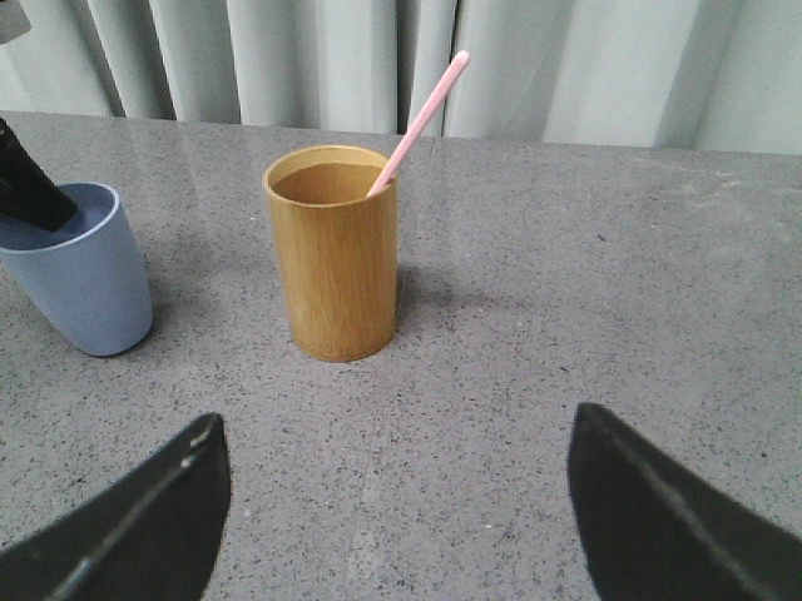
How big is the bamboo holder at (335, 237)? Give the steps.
Actual size ≈ 14.6 cm
Opposite edges: (322, 146), (361, 357)
Size in pixels = √((361 - 322)² + (357 - 146)²) = 215 px
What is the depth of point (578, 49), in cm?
66.7
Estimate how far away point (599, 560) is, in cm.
10.2
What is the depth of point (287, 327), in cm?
46.1
